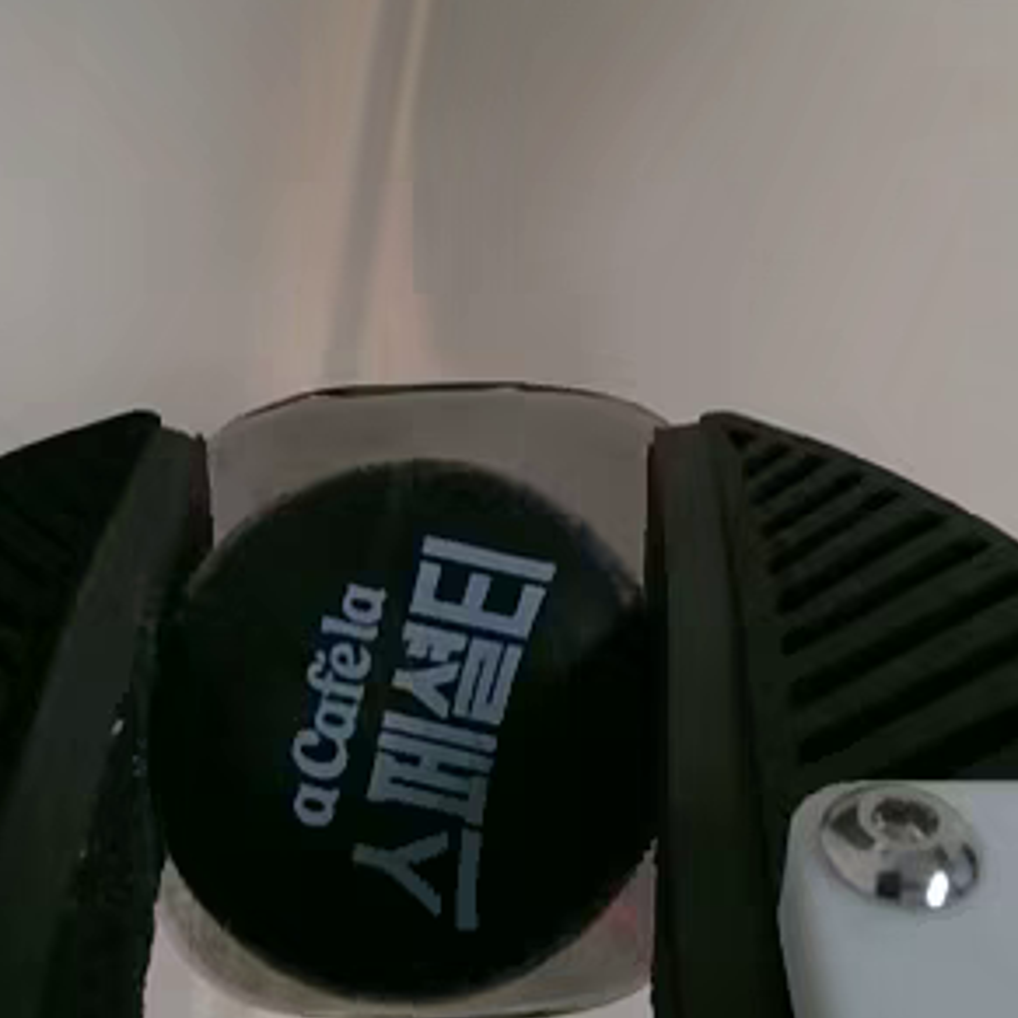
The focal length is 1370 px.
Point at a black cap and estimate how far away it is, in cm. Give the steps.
Position in the image: (404, 697)
Edges: (404, 467), (404, 998)
Size in the image = 998 − 467 = 531 px
Actual size ≈ 3.9 cm
Distance = focal length × actual size / size in the image = 1370 × 3.9 / 531 = 10.1 cm
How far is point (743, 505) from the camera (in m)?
0.109
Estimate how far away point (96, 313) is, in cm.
29.5
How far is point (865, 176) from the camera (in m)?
0.298
